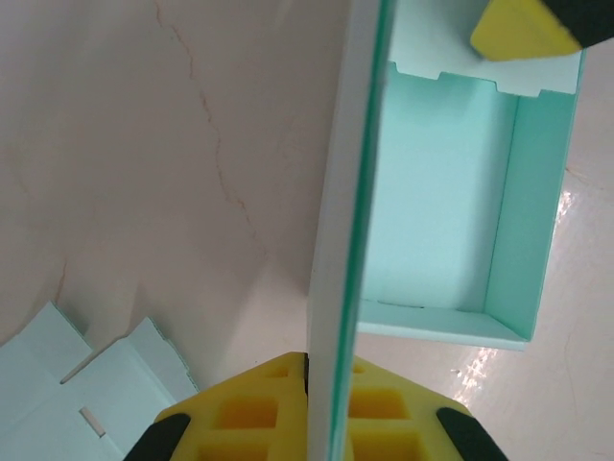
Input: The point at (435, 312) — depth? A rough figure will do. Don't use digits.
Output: Twenty centimetres.
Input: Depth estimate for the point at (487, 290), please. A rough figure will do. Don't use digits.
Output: Twenty-one centimetres.
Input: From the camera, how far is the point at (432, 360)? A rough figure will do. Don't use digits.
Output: Twenty-two centimetres.
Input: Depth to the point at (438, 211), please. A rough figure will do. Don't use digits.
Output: Twenty centimetres.
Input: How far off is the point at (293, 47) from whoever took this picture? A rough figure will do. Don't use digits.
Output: Twenty-two centimetres.
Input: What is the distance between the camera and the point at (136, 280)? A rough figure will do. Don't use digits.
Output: Twenty-two centimetres.
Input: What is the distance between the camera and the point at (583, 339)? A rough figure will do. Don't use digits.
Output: Twenty-two centimetres.
